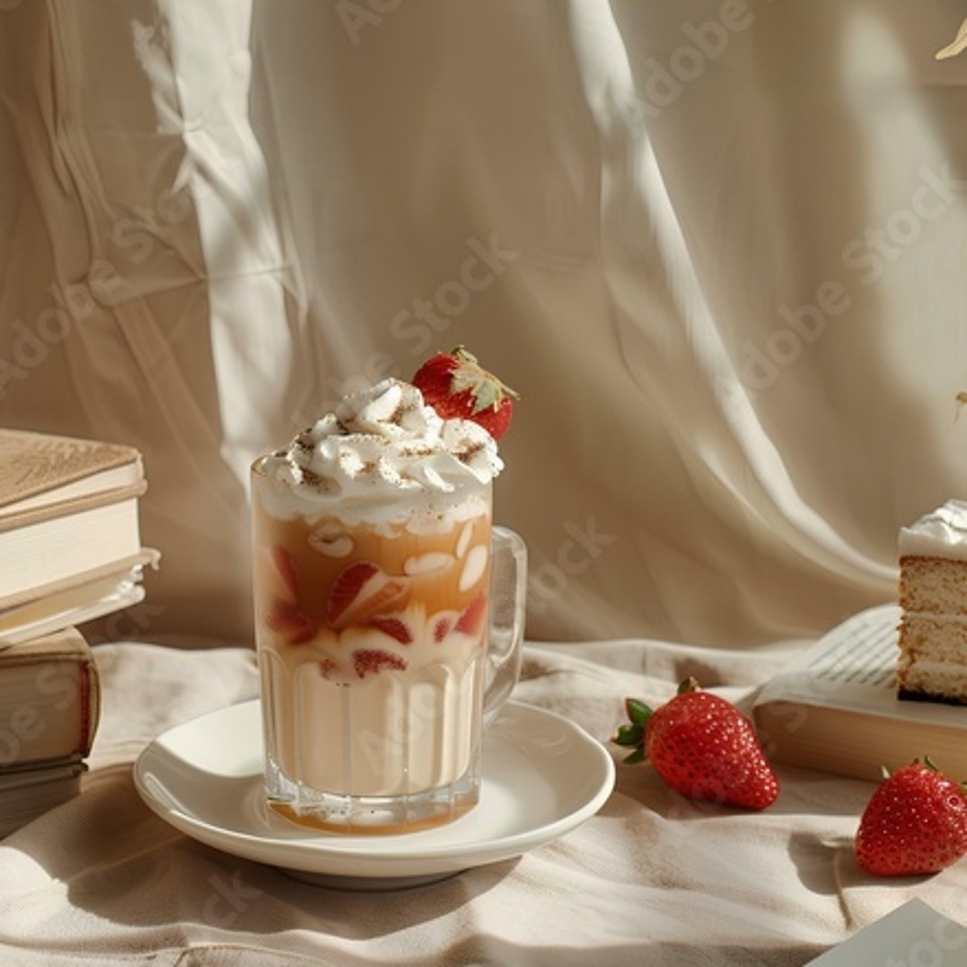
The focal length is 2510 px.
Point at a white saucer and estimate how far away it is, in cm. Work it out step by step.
Pixel: (495, 831)
Edge pixels: (143, 796), (609, 792)
Apparent size = √((609 - 143)² + (796 - 792)²) = 466 px
True size ≈ 15.5 cm
Depth = focal length · true size / apparent size = 2510 · 15.5 / 466 = 83.5 cm
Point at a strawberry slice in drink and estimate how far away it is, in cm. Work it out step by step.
Pixel: (363, 594)
Edge pixels: (326, 609), (405, 581)
Apparent size = √((405 - 326)² + (609 - 581)²) = 84 px
True size ≈ 2.6 cm
Depth = focal length · true size / apparent size = 2510 · 2.6 / 84 = 77.7 cm
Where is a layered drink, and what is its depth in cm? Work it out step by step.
Pixel: (372, 612)
Edge pixels: (368, 831), (385, 383)
Apparent size = √((385 - 368)² + (831 - 383)²) = 448 px
True size ≈ 14.3 cm
Depth = focal length · true size / apparent size = 2510 · 14.3 / 448 = 80.1 cm
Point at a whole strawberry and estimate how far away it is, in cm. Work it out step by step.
Pixel: (702, 748)
Edge pixels: (627, 706), (779, 792)
Apparent size = √((779 - 627)² + (792 - 706)²) = 175 px
True size ≈ 6.1 cm
Depth = focal length · true size / apparent size = 2510 · 6.1 / 175 = 87.5 cm
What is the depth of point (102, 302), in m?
1.035
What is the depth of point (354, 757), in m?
0.809
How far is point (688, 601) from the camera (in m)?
1.091
